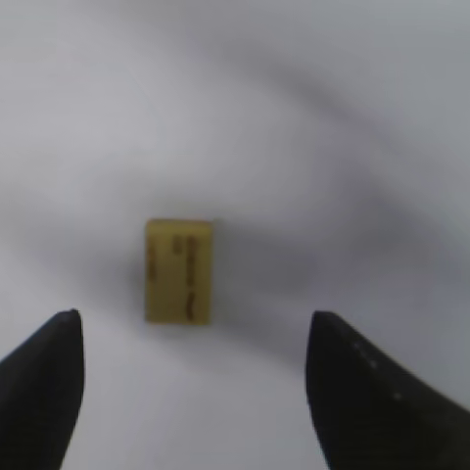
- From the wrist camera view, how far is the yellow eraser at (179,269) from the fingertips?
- 33 millimeters
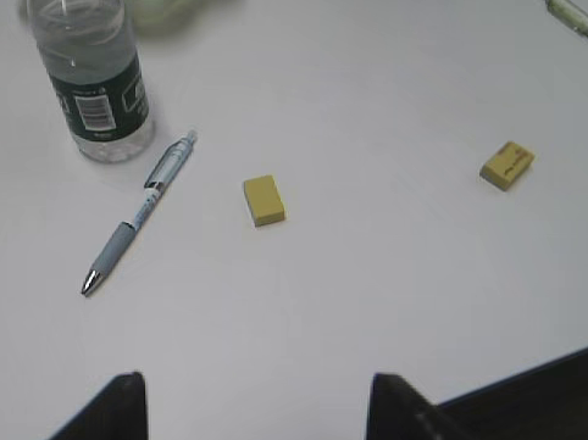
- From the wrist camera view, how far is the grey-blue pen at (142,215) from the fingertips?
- 300 millimeters
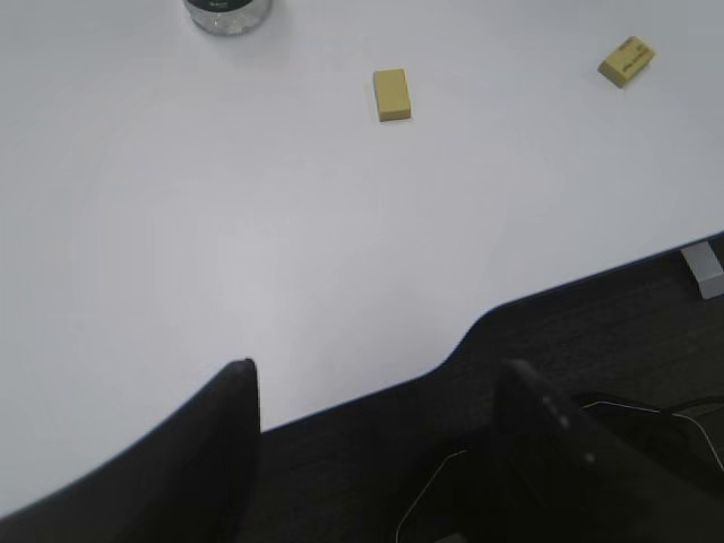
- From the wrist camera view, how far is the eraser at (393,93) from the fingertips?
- 287 millimeters
